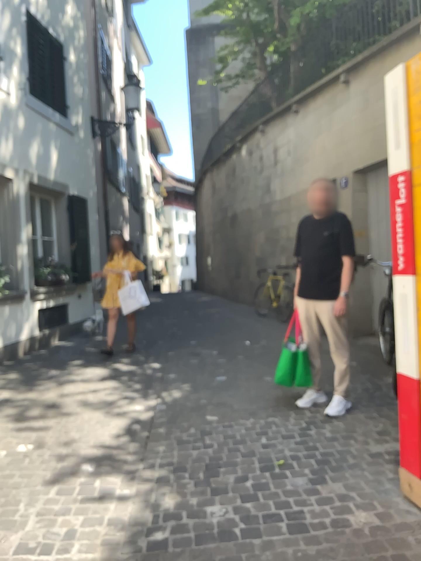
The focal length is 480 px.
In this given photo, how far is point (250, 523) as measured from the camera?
231 centimetres

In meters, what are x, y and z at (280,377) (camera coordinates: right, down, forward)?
(0.60, 0.84, 4.08)

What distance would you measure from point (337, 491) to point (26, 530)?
62.9 inches

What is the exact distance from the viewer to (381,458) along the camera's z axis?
2.88m

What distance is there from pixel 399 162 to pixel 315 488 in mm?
1762

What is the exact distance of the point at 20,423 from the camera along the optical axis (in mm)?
3855

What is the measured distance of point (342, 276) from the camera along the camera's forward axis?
3750mm

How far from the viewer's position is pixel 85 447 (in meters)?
3.36

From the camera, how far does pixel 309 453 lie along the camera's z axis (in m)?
3.03

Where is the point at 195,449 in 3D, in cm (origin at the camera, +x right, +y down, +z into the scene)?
(-11, 116, 322)

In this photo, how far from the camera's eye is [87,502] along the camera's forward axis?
2.60 m

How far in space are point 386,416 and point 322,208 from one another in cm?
168

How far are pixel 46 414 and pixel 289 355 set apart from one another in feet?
7.08

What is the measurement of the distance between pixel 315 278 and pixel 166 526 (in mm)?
2142

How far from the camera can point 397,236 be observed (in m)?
2.32

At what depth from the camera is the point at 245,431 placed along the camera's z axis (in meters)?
3.47

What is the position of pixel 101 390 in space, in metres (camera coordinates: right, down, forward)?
(-1.12, 1.13, 4.83)
